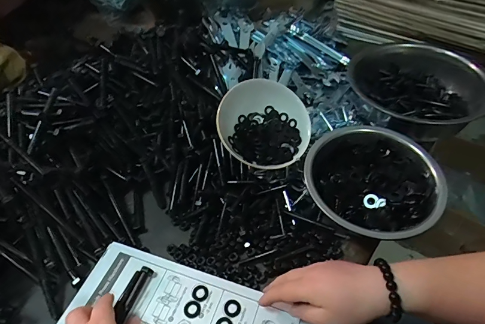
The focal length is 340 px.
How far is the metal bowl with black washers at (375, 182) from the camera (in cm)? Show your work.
Edges: (305, 182), (446, 183)
Real span ~ 19.0 cm
Span in the image = sqrt((446 - 305)**2 + (183 - 182)**2) = 141 px
Depth = focal length * real span / span in the image = 340 * 19.0 / 141 = 45.8 cm
